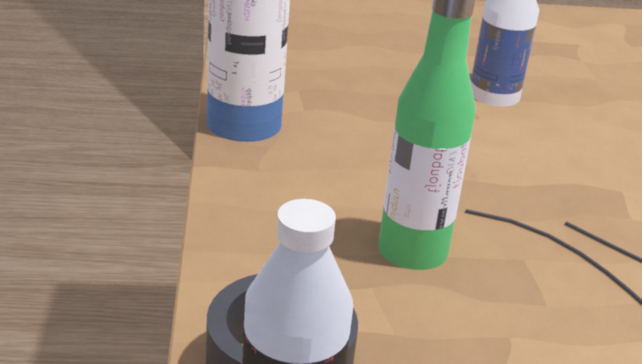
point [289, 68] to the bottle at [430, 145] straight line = 40cm.
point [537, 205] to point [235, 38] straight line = 32cm.
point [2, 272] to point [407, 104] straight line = 138cm.
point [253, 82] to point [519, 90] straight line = 32cm.
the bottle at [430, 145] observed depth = 70cm.
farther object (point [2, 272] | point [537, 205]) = Point [2, 272].
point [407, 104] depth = 70cm.
